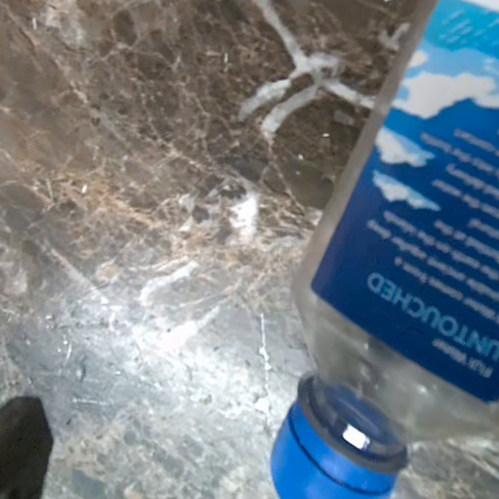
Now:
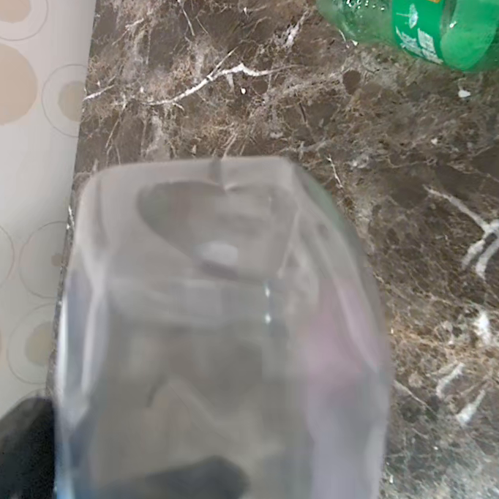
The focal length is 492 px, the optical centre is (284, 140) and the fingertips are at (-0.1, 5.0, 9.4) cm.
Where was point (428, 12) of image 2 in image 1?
out of view
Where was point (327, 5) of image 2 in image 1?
out of view
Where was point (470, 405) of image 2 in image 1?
[191, 324]
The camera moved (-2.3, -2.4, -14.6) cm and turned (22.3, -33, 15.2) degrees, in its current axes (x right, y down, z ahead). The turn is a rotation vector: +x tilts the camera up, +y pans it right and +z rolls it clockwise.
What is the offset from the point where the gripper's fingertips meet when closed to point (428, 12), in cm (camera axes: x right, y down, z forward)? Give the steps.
Same point in image 1: out of view, so can't triangulate
Estimated depth ≈ 24.6 cm
Right of the camera ≈ 7.2 cm
Down from the camera ≈ -6.0 cm
From the fingertips = (right, down, depth) − fingertips = (7.2, -6.0, 24.6) − (-0.1, 5.0, 9.4) = (7.3, -11.0, 15.2) cm
Would closing now pinch that exact spot? no
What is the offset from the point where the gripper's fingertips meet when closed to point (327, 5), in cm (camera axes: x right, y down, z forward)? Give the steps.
Same point in image 1: out of view, so can't triangulate
Estimated depth ≈ 30.7 cm
Right of the camera ≈ 2.7 cm
Down from the camera ≈ -7.9 cm
From the fingertips = (right, down, depth) − fingertips = (2.7, -7.9, 30.7) − (-0.1, 5.0, 9.4) = (2.8, -12.9, 21.3) cm
Would closing now pinch that exact spot? no
